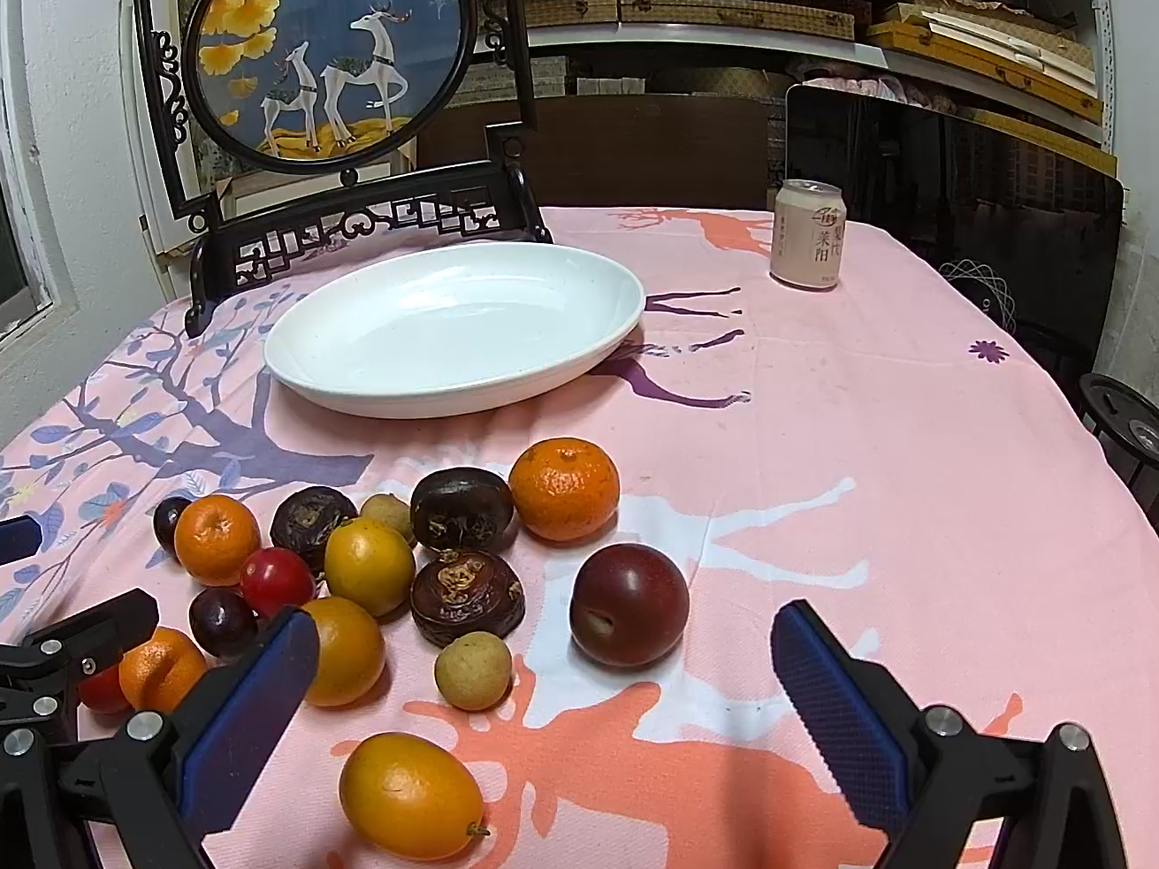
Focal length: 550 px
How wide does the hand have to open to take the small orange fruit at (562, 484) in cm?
4.2

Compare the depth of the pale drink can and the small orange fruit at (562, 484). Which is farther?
pale drink can

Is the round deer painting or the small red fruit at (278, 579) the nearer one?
small red fruit

